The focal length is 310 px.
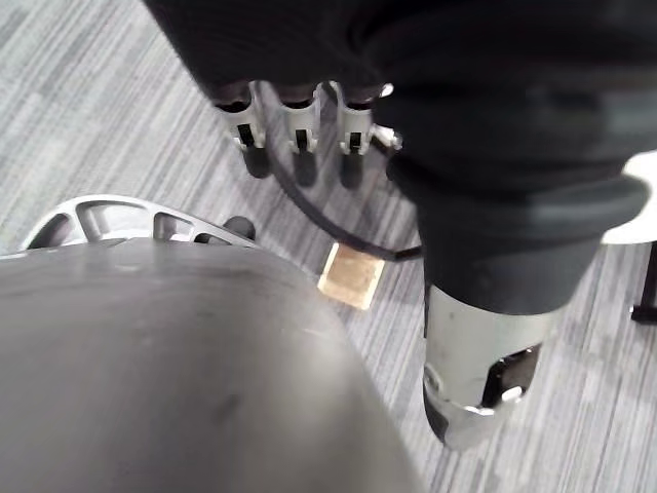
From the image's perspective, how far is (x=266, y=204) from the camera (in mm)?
574

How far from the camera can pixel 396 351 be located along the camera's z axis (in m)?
0.624

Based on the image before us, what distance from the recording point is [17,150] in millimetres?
499

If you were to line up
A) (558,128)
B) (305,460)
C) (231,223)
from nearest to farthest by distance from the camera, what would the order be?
(558,128), (305,460), (231,223)

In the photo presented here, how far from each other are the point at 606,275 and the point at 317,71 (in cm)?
92.3

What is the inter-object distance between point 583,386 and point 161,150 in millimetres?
1009

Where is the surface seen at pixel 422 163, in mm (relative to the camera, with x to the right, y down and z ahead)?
(20, -21, 71)

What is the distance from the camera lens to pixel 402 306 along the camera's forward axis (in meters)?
0.631

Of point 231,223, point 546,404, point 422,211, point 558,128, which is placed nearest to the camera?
point 558,128

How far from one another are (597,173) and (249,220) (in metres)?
0.551

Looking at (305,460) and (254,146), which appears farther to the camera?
(254,146)

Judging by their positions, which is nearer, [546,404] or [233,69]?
[233,69]

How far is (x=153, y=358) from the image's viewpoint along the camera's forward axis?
0.116 metres

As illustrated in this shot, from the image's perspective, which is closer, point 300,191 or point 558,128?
point 558,128

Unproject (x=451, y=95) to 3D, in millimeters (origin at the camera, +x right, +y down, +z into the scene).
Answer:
(21, -30, 57)

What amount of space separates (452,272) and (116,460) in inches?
3.86

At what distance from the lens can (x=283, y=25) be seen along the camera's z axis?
65 millimetres

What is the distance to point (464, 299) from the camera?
3.20 inches

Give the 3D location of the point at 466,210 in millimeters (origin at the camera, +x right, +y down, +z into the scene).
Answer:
(28, -10, 66)

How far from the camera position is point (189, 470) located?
0.080 meters

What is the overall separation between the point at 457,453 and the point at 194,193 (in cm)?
71.9

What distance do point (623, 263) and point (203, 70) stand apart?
0.988 m

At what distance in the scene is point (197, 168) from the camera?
554 mm
